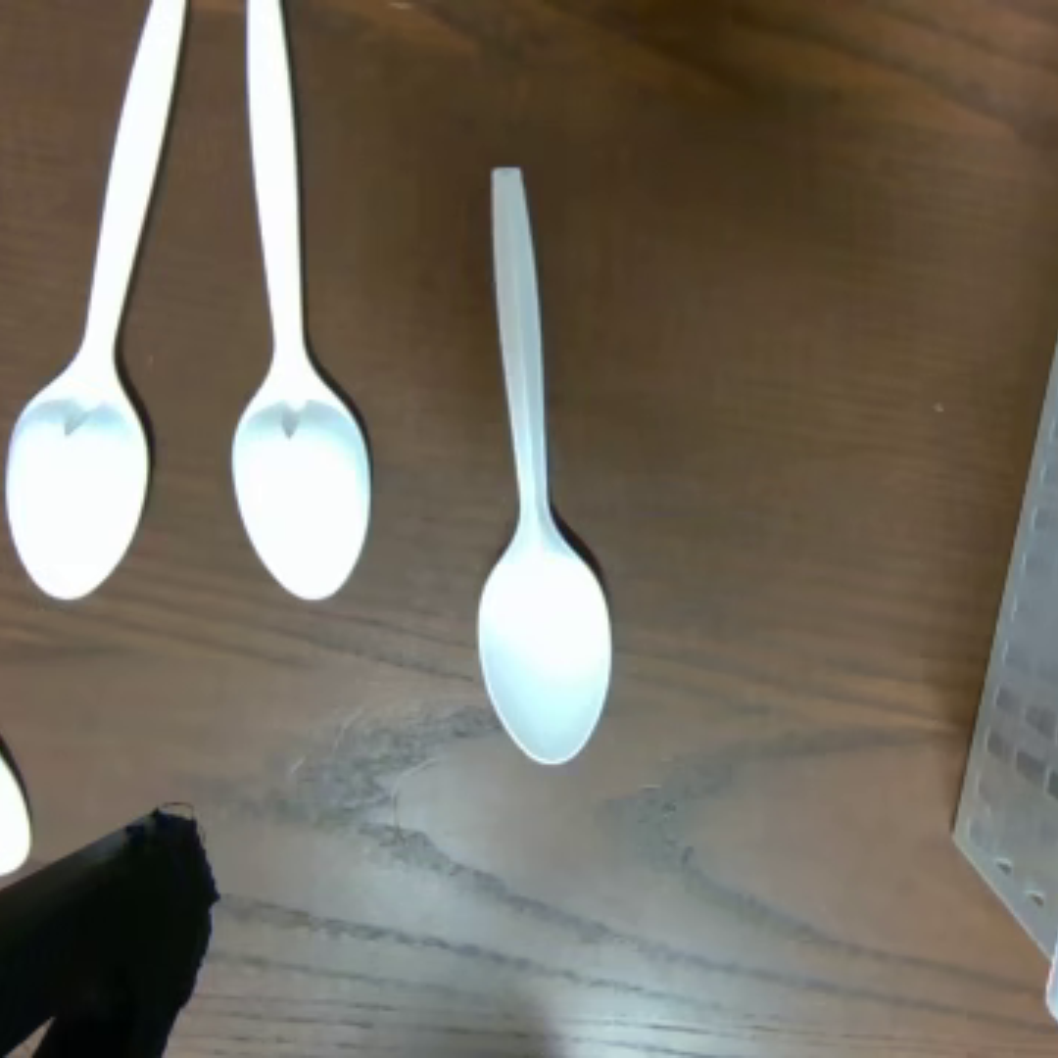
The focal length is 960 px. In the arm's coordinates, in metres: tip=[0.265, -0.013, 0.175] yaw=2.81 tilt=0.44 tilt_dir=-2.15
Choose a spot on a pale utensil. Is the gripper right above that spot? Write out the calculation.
Pale utensil: pixel (542, 598)
Spot straight below the gripper: (569, 625)
Offset right in the picture ~ -0.008 m
Offset up in the picture ~ 0.008 m
Picture right, in the arm's axes = (cos(yaw), sin(yaw)) = (cos(2.81), sin(2.81)) = (-0.946, 0.326)
Picture up, in the arm's axes = (-sin(yaw), cos(yaw)) = (-0.326, -0.946)
Move = offset right * picture right + offset up * picture up = -0.008 * (-0.946, 0.326) + 0.008 * (-0.326, -0.946) = (0.005, -0.010) m
Goal = tip + move = (0.265, -0.013) + (0.005, -0.010) = (0.270, -0.023) m
Length of the move = sqrt(0.005**2 + (-0.010)**2) = 0.011 m
Lined up (within 0.02 m)? 0.011 < 0.02, so yes
